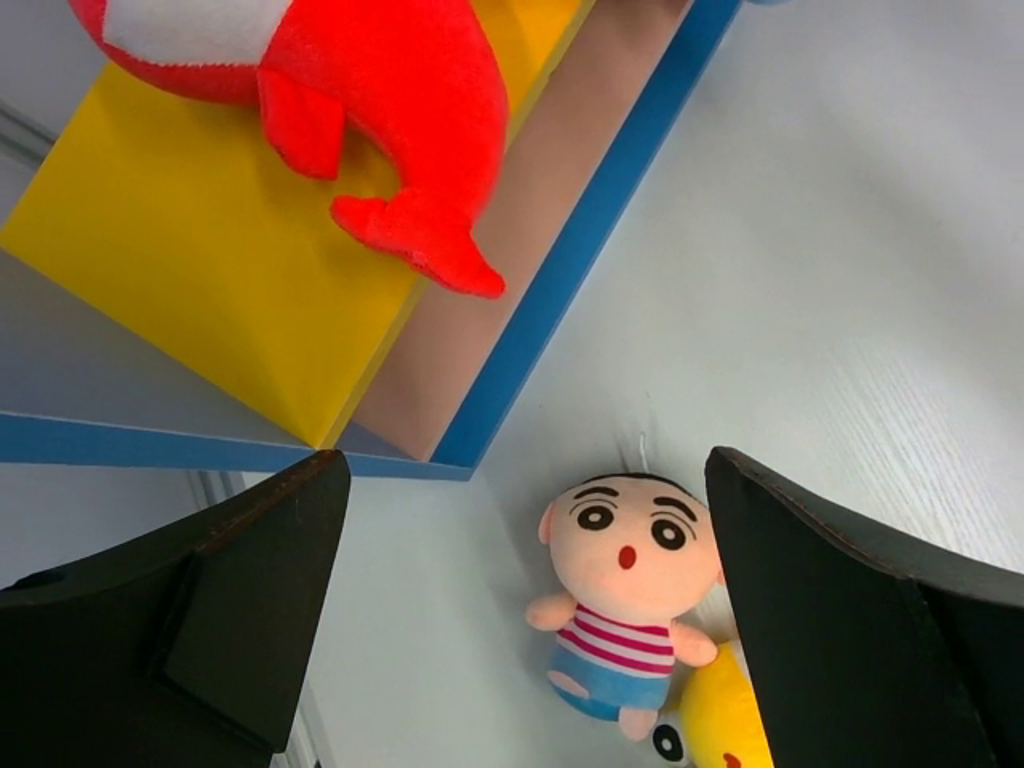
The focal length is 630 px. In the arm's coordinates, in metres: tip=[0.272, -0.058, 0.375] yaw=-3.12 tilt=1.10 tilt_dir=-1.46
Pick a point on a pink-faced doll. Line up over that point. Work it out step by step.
Pink-faced doll: at (634, 552)
Where the gripper would land: (601, 503)
Error right in the picture: about 0.020 m
Error up in the picture: about -0.031 m
Picture right, in the arm's axes = (cos(yaw), sin(yaw)) = (cos(-3.12), sin(-3.12)) = (-1.000, -0.022)
Picture up, in the arm's axes = (-sin(yaw), cos(yaw)) = (0.022, -1.000)
Move = error right * picture right + error up * picture up = 0.020 * (-1.000, -0.022) + (-0.031) * (0.022, -1.000) = (-0.021, 0.031) m
Target = tip + move = (0.272, -0.058) + (-0.021, 0.031) = (0.251, -0.027) m
Length of the move = sqrt((-0.021)^2 + 0.031^2) = 0.037 m
Lined up to begin with (within 0.02 m)? 0.037 >= 0.02, so no
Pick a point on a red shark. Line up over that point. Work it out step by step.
Red shark: at (400, 68)
Where the gripper would land: (601, 503)
Error right in the picture: about -0.050 m
Error up in the picture: about 0.141 m
Picture right, in the arm's axes = (cos(yaw), sin(yaw)) = (cos(-3.12), sin(-3.12)) = (-1.000, -0.022)
Picture up, in the arm's axes = (-sin(yaw), cos(yaw)) = (0.022, -1.000)
Move = error right * picture right + error up * picture up = -0.050 * (-1.000, -0.022) + 0.141 * (0.022, -1.000) = (0.053, -0.140) m
Target = tip + move = (0.272, -0.058) + (0.053, -0.140) = (0.325, -0.198) m
Length of the move = sqrt(0.053^2 + (-0.140)^2) = 0.150 m
Lined up to begin with (within 0.02 m)? 0.150 >= 0.02, so no
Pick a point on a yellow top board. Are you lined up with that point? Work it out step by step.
Yellow top board: at (162, 208)
Where the gripper would land: (601, 503)
Error right in the picture: about -0.182 m
Error up in the picture: about 0.126 m
Picture right, in the arm's axes = (cos(yaw), sin(yaw)) = (cos(-3.12), sin(-3.12)) = (-1.000, -0.022)
Picture up, in the arm's axes = (-sin(yaw), cos(yaw)) = (0.022, -1.000)
Move = error right * picture right + error up * picture up = -0.182 * (-1.000, -0.022) + 0.126 * (0.022, -1.000) = (0.185, -0.122) m
Target = tip + move = (0.272, -0.058) + (0.185, -0.122) = (0.457, -0.180) m
Length of the move = sqrt(0.185^2 + (-0.122)^2) = 0.222 m
Lined up (within 0.02 m)? 0.222 >= 0.02, so no
